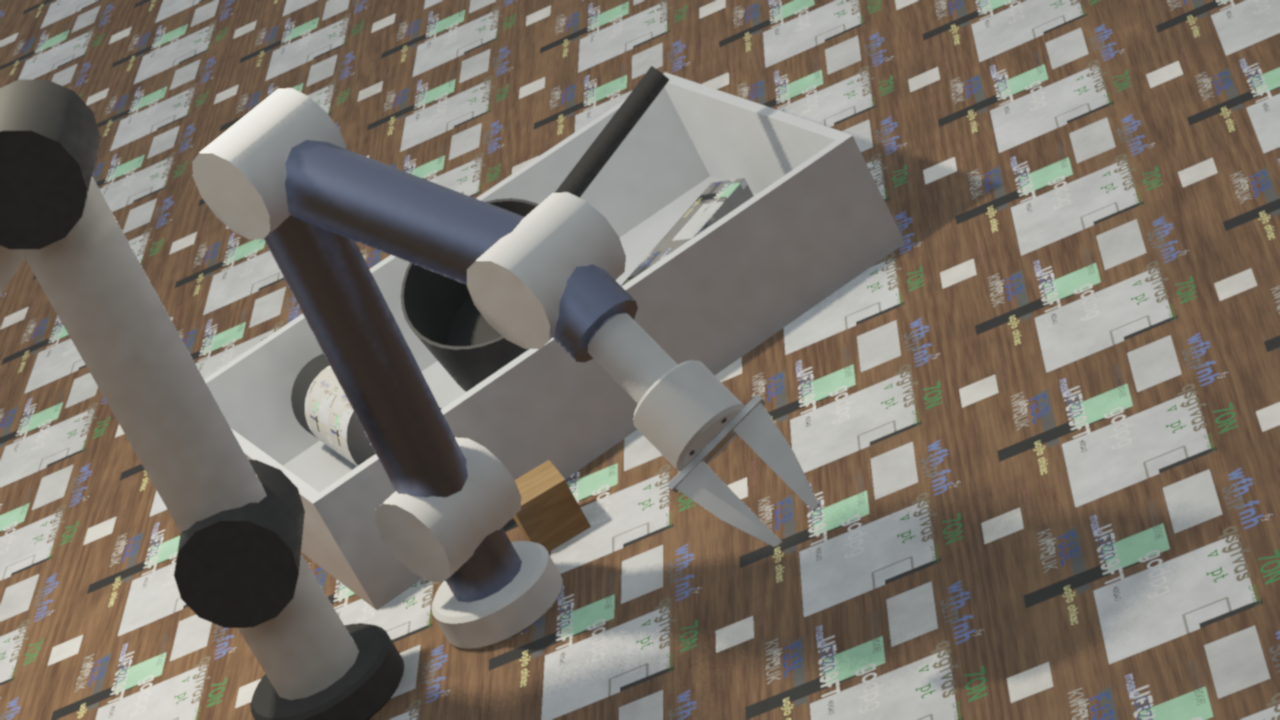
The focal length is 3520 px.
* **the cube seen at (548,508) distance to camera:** 305 cm
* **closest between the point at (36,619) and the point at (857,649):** The point at (857,649)
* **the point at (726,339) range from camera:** 321 cm
